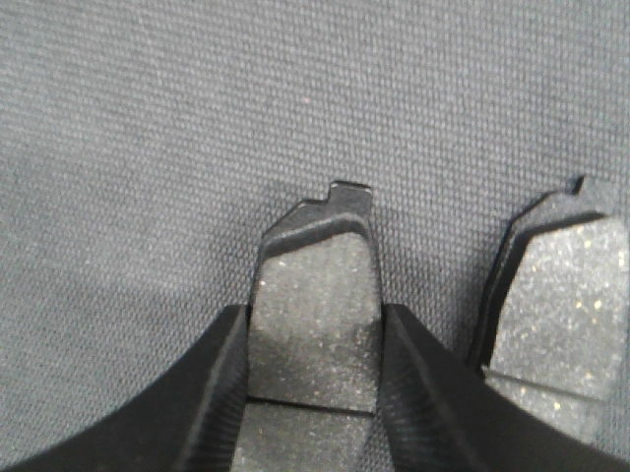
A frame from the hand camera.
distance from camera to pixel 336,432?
approx. 11.6 centimetres
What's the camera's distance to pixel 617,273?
approx. 12.9 centimetres
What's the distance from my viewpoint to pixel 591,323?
approx. 13.1 centimetres
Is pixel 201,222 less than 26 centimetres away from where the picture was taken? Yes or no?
yes
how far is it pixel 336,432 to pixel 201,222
approx. 7.0 centimetres
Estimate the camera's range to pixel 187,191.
approx. 14.4 centimetres
